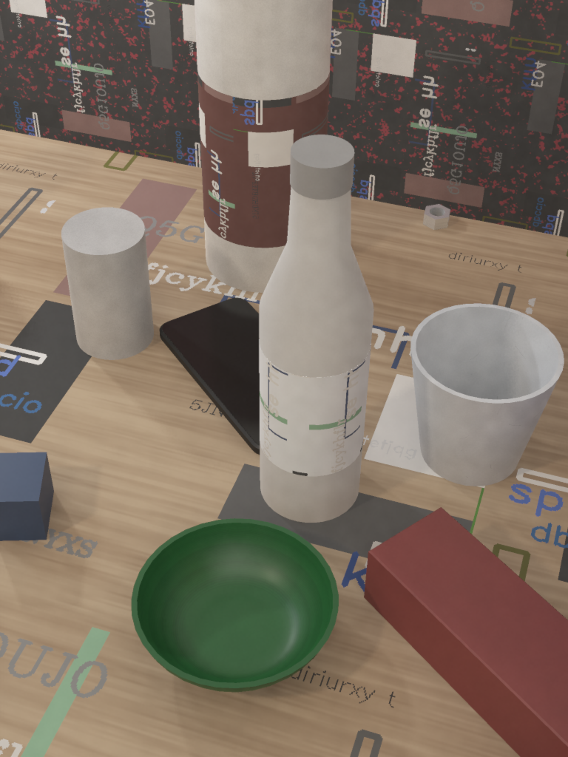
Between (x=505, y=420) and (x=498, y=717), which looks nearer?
(x=498, y=717)

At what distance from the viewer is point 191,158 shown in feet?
3.787

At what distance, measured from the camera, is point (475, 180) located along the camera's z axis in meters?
1.065

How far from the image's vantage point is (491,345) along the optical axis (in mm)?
695

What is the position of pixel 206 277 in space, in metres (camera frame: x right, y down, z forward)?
(-0.057, -0.075, 0.835)

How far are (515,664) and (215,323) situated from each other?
337 mm

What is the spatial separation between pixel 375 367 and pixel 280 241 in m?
0.114

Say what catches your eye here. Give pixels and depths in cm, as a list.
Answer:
- cup (481, 369): 70.5 cm
- bottle (315, 344): 56.9 cm

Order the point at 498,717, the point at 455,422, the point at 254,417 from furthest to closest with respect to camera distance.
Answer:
the point at 254,417, the point at 455,422, the point at 498,717

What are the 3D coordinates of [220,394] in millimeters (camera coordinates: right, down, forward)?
(-41, 10, 730)

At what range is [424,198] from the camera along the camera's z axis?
1096 millimetres

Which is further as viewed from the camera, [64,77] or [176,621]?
[64,77]

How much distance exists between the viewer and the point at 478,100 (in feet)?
3.321

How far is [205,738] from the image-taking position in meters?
0.558

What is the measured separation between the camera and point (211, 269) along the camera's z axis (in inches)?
32.94

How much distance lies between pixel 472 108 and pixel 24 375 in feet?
1.631

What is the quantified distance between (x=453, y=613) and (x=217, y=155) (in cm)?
35.6

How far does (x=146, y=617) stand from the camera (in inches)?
23.02
